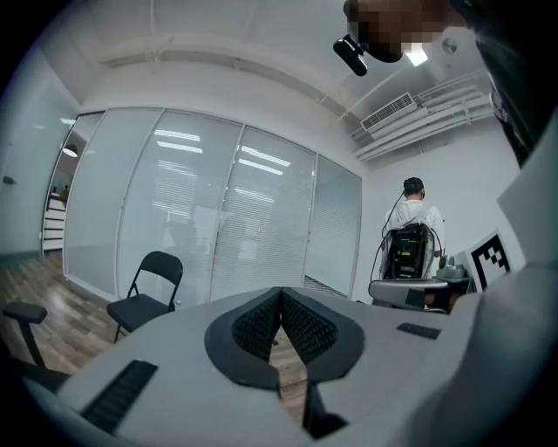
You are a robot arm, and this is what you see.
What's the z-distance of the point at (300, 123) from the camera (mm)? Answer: about 1856 millimetres
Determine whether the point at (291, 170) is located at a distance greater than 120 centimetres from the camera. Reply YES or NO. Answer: YES
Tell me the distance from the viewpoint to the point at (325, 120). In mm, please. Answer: about 2095 millimetres
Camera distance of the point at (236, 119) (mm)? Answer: about 1460 millimetres
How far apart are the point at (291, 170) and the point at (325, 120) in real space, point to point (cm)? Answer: about 151.5 centimetres
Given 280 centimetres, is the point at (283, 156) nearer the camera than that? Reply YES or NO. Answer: YES
